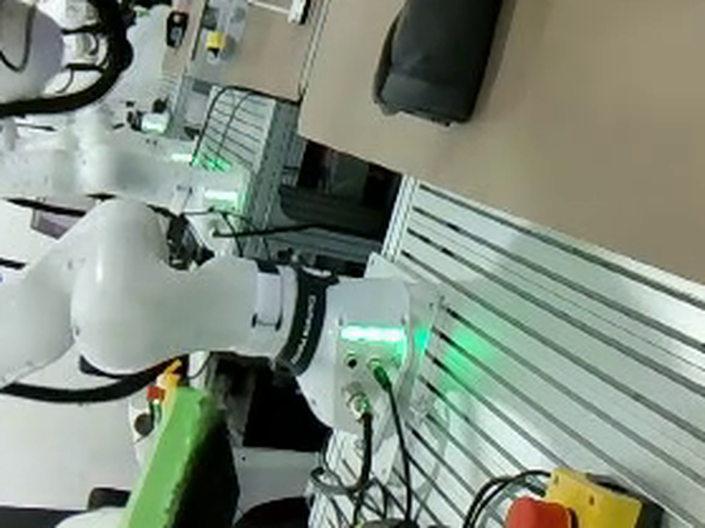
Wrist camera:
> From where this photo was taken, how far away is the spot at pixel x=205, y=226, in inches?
Estimated at 83.2 in.
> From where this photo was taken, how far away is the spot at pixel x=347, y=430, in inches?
Estimated at 42.9 in.
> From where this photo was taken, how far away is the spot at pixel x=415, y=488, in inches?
Estimated at 40.4 in.
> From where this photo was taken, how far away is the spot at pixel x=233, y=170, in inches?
Estimated at 86.6 in.
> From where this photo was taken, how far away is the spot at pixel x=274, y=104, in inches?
Estimated at 82.5 in.
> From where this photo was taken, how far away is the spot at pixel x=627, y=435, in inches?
Estimated at 27.7 in.
